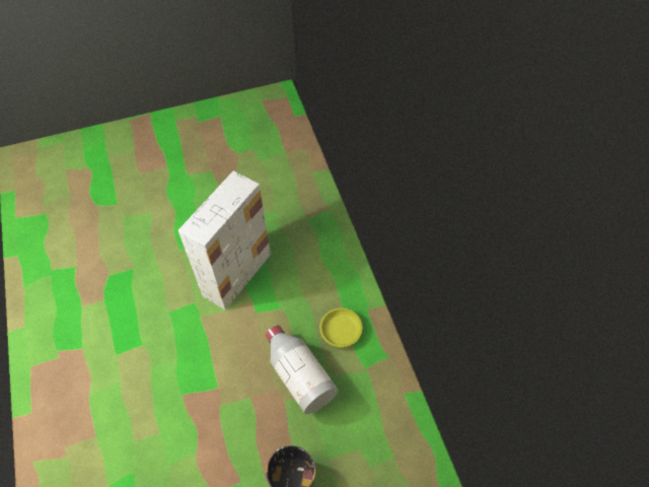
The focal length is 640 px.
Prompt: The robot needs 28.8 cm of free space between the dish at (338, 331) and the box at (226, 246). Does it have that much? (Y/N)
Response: N

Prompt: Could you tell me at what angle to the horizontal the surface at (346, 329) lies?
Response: Approximately 0 deg

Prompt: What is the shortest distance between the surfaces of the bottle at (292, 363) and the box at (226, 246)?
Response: Approximately 9.8 cm

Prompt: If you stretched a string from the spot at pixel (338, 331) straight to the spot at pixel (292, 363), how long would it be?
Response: Approximately 12.3 cm

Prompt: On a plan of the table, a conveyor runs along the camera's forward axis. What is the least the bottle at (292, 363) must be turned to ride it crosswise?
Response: Approximately 56 deg

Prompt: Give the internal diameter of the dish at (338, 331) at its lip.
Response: Approximately 6.5 cm

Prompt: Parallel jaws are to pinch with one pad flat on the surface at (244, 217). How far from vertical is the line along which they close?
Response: Approximately 90 deg

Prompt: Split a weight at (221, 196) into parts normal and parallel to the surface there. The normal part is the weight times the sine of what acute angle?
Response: Approximately 90 deg

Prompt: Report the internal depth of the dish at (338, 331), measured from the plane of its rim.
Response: Approximately 1.2 cm

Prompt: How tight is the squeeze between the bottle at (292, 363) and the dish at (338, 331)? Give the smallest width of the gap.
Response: Approximately 3.6 cm

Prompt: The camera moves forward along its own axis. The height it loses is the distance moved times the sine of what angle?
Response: Approximately 57 deg

